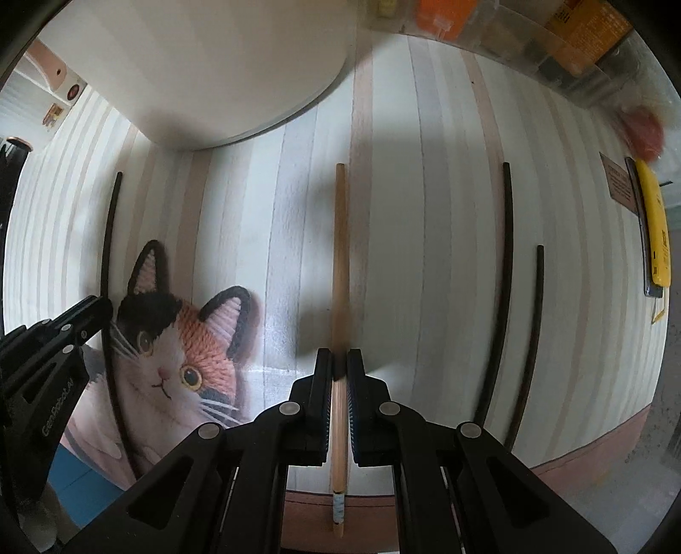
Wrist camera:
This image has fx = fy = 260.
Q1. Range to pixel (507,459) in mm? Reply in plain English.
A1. In camera coordinates, pixel (507,459) has a depth of 47 mm.

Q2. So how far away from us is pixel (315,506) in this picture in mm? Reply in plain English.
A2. The range from the camera to pixel (315,506) is 121 mm.

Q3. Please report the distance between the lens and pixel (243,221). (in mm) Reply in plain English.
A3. Measured from the camera, pixel (243,221) is 129 mm away.

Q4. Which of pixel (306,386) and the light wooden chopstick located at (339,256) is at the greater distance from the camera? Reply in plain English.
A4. As for pixel (306,386) and the light wooden chopstick located at (339,256), the farther away is the light wooden chopstick located at (339,256).

